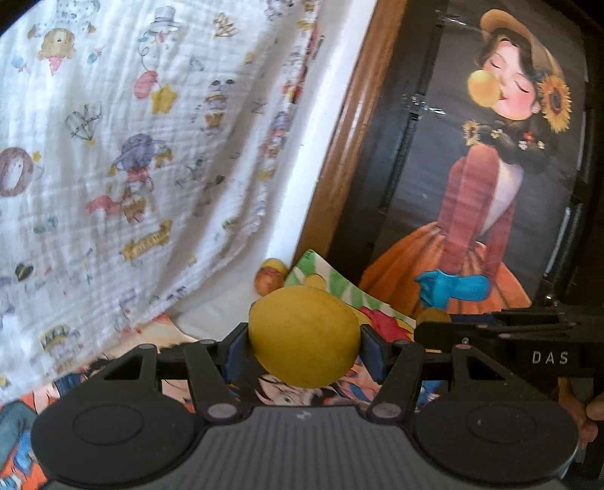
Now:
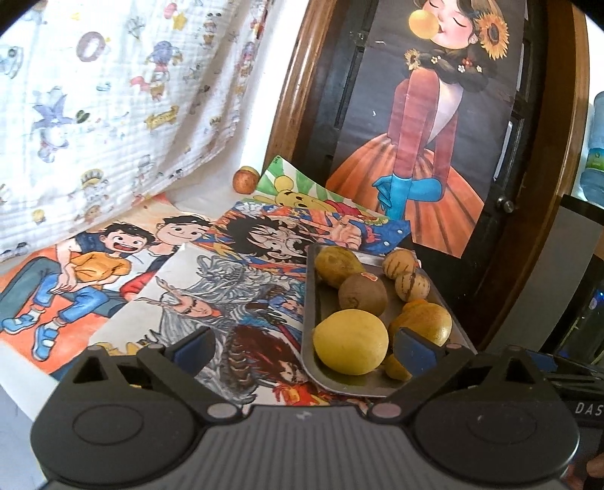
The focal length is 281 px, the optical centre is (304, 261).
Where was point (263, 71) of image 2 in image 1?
[301, 143]
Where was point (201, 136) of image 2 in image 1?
[211, 244]
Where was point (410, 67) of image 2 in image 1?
[469, 142]
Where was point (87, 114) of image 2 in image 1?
[29, 267]
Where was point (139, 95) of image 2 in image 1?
[106, 223]
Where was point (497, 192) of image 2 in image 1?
[546, 290]
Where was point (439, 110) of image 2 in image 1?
[496, 196]
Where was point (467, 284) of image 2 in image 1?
hidden
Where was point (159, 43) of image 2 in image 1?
[130, 139]
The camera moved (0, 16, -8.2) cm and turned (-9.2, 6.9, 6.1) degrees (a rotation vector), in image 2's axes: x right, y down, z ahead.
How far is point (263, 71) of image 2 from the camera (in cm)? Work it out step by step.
Match in image 1: (301, 143)
Lens distortion: too large to triangulate
Estimated depth ≈ 64.2 cm
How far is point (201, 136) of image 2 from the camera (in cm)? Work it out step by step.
Match in image 1: (211, 244)
Lens distortion: too large to triangulate
Estimated depth ≈ 45.6 cm
